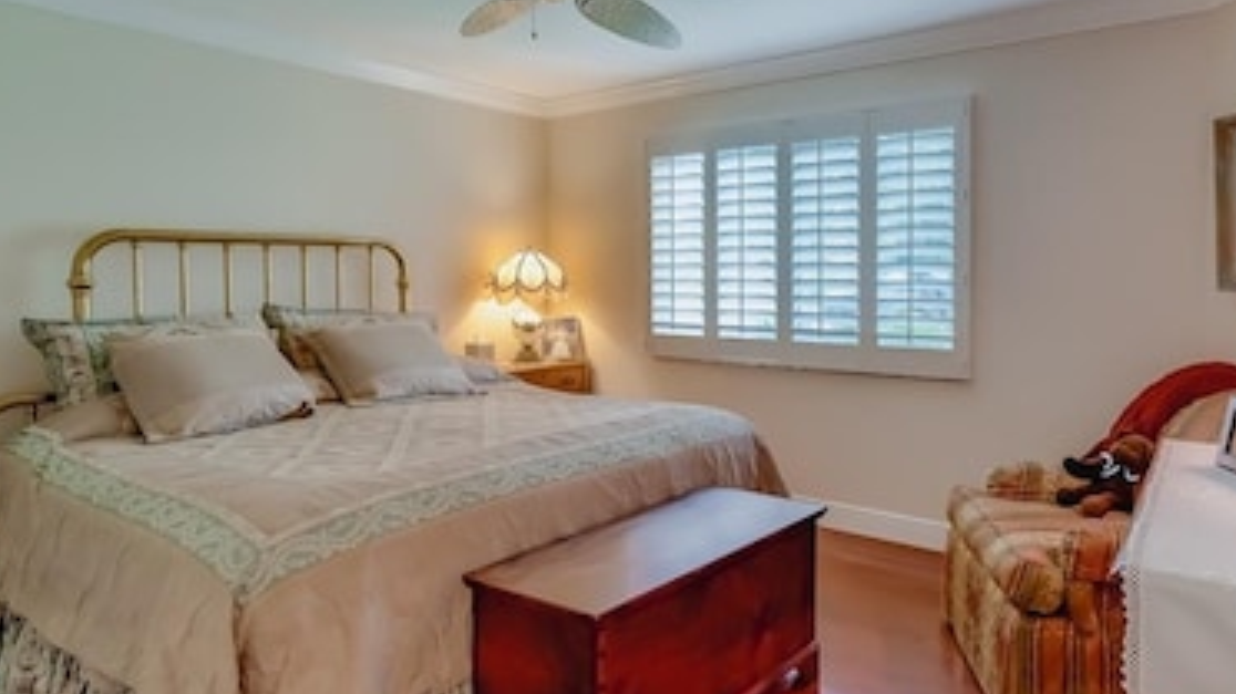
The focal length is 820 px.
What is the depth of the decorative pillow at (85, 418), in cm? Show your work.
Endpoints: (33, 424), (129, 414)
Physical size ≈ 32.8 cm
Size in pixels = √((129 − 33)² + (424 − 414)²) = 97 px
Depth = focal length × physical size ÷ size in pixels = 820 × 32.8 ÷ 97 = 277.3 cm
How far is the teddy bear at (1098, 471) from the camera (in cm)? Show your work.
Endpoints: (1061, 462), (1152, 462)
Physical size ≈ 29.9 cm
Size in pixels = 1152 − 1061 = 91 px
Depth = focal length × physical size ÷ size in pixels = 820 × 29.9 ÷ 91 = 269.4 cm
